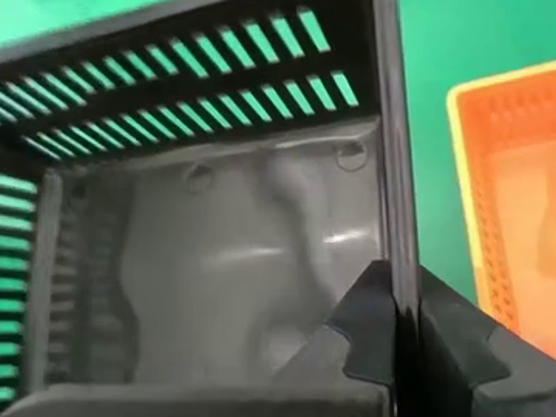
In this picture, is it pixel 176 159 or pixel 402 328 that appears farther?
pixel 176 159

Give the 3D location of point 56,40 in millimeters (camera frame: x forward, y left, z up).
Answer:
(152, 62, 48)

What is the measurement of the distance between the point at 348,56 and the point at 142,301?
0.374ft

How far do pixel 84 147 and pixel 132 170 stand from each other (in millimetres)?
19

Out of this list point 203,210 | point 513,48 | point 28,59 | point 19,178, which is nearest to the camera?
point 28,59

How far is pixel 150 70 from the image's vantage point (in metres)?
0.16

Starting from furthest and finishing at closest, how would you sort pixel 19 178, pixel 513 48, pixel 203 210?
pixel 513 48
pixel 19 178
pixel 203 210

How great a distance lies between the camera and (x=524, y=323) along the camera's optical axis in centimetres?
26.8

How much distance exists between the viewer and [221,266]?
18.0 cm

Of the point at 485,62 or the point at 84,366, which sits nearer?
the point at 84,366

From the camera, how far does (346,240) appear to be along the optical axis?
0.16 m

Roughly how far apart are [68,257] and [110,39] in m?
0.10

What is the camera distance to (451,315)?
7.5 cm

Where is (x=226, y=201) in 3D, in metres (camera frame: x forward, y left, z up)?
(0.185, 0.018, 0.003)

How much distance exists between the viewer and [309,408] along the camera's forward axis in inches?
1.38

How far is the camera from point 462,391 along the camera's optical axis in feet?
0.20

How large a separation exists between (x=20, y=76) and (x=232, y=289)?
0.308 feet

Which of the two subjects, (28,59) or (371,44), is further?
(28,59)

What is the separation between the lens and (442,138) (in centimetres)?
33.6

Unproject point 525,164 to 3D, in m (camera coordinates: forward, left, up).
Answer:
(0.301, -0.159, 0.028)

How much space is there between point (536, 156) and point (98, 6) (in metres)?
0.47

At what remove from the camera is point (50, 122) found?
0.619ft

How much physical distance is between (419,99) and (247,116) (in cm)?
21.8
